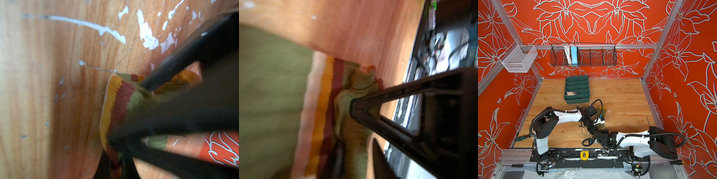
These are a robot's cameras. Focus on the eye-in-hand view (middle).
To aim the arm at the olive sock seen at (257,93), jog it 59 millimeters to the left and 57 millimeters up.
